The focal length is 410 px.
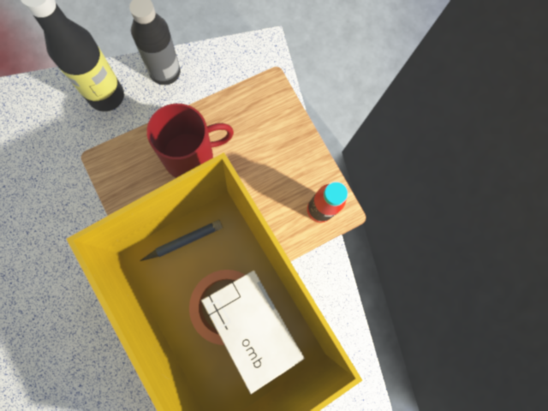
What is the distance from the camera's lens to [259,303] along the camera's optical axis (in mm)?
493

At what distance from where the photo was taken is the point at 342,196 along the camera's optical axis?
535 millimetres

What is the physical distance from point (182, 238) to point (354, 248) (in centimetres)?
108.6

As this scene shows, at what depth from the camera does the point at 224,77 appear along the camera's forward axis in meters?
0.684

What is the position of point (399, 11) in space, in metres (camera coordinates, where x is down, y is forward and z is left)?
(-0.869, 1.819, -0.562)

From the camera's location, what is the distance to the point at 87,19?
1701 millimetres

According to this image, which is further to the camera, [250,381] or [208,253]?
[208,253]

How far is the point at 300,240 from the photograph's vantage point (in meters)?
0.638

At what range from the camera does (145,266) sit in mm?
610

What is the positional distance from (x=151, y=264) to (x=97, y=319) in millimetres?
110

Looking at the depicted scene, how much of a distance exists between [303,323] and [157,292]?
0.733ft

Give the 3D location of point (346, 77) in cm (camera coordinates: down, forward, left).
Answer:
(-54.7, 173.4, -30.9)

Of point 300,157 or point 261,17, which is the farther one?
point 261,17

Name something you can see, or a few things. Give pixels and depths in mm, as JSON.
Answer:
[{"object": "marker", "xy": [184, 240], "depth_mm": 607}, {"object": "bottle", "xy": [327, 202], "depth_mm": 544}, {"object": "mug", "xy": [183, 137], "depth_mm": 653}]

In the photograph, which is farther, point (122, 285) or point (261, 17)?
point (261, 17)

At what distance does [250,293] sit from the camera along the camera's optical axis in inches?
19.50

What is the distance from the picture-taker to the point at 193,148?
651 millimetres

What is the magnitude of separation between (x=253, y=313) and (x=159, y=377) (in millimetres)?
129
